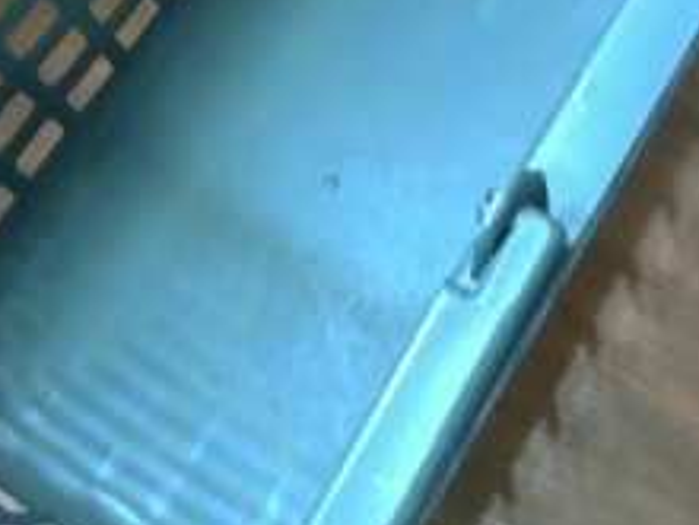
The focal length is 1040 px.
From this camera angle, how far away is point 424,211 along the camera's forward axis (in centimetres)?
46.4

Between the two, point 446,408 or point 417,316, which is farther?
point 417,316

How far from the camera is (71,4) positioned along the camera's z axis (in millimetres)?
458

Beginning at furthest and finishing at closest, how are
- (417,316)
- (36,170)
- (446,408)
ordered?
(36,170), (417,316), (446,408)

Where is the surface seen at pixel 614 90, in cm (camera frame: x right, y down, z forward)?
(5.3, -3.4, 20.0)

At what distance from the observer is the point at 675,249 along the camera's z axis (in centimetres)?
45.4

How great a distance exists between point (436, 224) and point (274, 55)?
11.6 centimetres

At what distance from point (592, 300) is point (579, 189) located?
0.881ft

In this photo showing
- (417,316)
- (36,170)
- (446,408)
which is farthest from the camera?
(36,170)

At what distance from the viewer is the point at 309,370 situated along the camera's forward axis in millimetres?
455

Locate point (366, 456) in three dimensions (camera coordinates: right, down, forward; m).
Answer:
(0.004, 0.033, 0.181)

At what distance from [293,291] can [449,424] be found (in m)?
0.288

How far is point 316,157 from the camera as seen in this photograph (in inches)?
18.93

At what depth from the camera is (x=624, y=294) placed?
45.3 cm

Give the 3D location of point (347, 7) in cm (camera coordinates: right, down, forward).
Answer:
(0.0, -12.3, 49.8)

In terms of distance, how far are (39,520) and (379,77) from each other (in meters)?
0.239

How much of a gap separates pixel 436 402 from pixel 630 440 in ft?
0.905

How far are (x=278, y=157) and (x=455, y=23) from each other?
105 mm

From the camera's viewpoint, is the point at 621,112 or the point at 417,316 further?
the point at 417,316

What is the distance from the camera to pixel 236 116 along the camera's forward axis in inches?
19.37

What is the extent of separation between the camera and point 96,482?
0.460 m

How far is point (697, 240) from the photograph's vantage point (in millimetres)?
453
